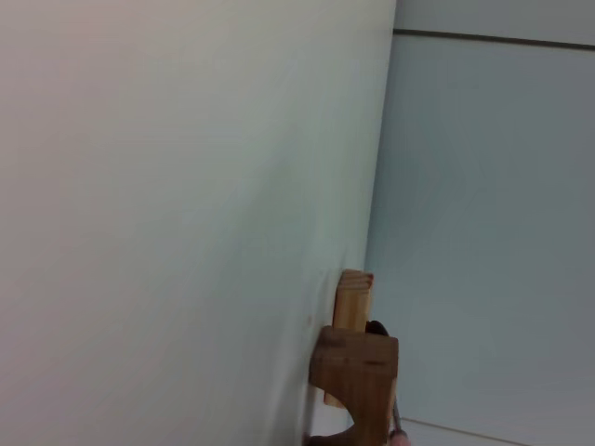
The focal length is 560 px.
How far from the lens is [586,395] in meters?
0.533

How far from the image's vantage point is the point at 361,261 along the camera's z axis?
1.486 ft

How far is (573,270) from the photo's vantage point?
1.561 feet

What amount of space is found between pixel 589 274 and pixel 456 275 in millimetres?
106

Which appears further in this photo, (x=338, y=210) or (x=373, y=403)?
(x=338, y=210)

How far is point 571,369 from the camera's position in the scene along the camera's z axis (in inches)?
20.59

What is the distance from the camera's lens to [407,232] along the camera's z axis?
1.625ft

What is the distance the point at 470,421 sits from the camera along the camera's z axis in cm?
58.4

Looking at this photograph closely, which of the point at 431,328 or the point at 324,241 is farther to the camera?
the point at 431,328

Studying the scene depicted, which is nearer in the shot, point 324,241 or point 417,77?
point 324,241

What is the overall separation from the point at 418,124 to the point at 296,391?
314mm

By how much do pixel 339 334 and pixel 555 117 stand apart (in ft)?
0.970

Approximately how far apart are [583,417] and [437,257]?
22.2 cm

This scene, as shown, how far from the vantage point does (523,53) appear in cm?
40.6

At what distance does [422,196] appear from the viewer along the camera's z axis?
0.476 metres

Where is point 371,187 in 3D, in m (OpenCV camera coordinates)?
(0.062, -0.030, 0.440)

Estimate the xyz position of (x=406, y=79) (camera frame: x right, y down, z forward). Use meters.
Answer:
(0.088, -0.112, 0.433)
